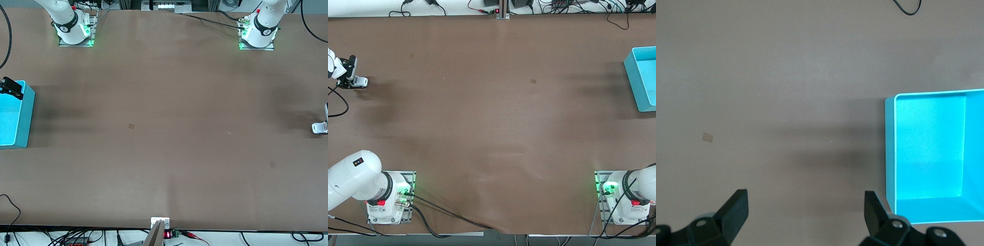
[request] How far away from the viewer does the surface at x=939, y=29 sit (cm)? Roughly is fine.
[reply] 52cm
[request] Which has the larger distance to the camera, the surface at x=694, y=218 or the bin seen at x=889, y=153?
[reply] the surface at x=694, y=218
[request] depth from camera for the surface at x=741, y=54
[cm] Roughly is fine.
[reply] 53cm
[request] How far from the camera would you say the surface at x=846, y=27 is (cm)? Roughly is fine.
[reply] 52cm
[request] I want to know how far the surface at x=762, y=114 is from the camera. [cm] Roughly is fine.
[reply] 55cm
